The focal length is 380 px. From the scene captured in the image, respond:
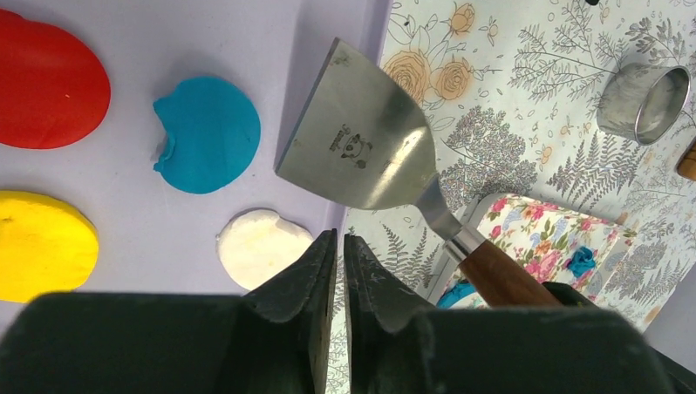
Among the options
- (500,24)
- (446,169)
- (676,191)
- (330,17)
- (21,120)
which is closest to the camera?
(21,120)

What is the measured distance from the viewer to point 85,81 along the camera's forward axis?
0.17 m

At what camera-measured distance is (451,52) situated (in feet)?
0.83

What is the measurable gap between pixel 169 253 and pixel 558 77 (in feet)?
1.05

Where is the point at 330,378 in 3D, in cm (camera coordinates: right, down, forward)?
(-1.7, 17.0, 34.9)

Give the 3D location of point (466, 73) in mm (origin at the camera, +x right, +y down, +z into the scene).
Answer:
(83, -87, 265)

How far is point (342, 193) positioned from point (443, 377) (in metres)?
0.18

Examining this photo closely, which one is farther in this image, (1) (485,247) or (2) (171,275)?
(2) (171,275)

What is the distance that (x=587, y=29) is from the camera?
0.30 meters

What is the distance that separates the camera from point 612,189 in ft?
1.40

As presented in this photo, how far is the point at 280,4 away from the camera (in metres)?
0.19

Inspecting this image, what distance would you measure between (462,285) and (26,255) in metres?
0.33

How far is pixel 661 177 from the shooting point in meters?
0.47

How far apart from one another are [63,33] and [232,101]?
0.07 m

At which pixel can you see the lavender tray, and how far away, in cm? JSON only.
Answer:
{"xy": [234, 36], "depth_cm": 18.7}

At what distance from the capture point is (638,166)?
42.8 centimetres

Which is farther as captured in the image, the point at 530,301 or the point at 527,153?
the point at 527,153

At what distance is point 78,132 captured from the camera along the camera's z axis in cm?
17.2
